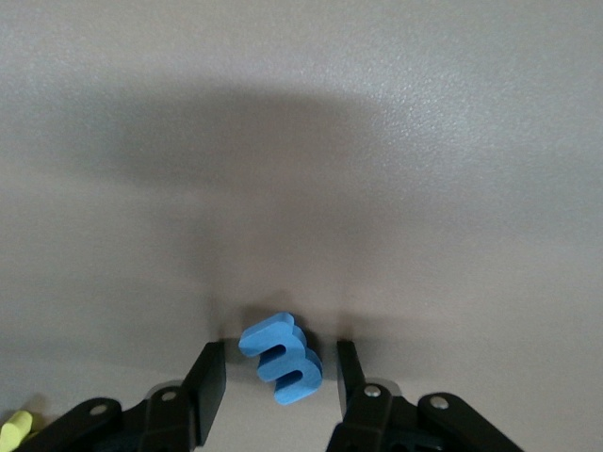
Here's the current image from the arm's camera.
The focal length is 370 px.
From the camera, how far is point (83, 60)? A rough figure will do.

0.13 m

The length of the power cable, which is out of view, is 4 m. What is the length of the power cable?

4 m

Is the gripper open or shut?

The gripper is open.

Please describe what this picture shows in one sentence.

A small blue object with a curved, letter-like shape lies on a plain pale surface between two black gripper jaws, with part of a yellow object visible at the lower left.

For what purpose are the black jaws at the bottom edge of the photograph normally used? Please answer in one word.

Gripping

